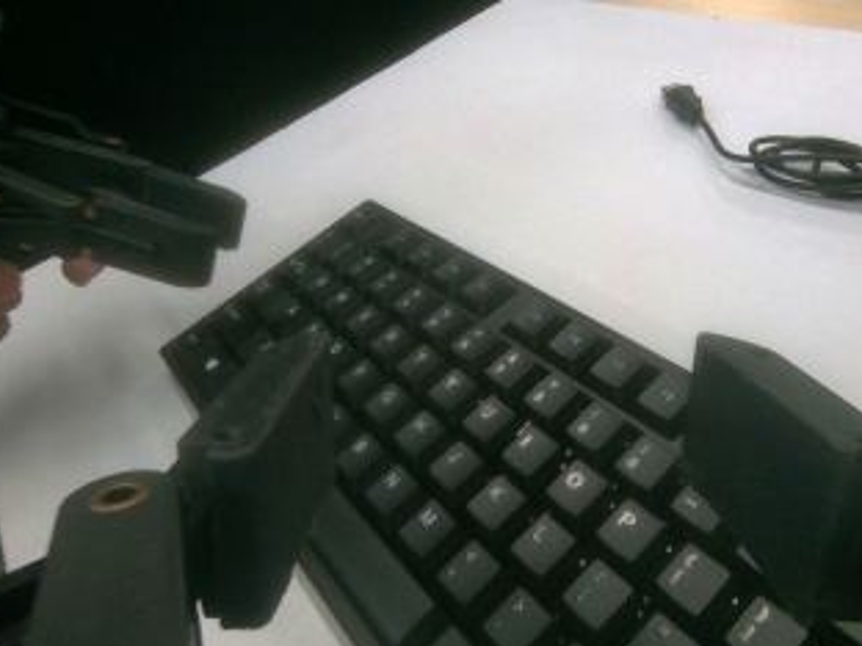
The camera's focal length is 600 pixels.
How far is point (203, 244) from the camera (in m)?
0.209
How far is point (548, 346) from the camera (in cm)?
20.9
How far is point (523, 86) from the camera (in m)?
0.403
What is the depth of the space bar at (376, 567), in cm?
16.6
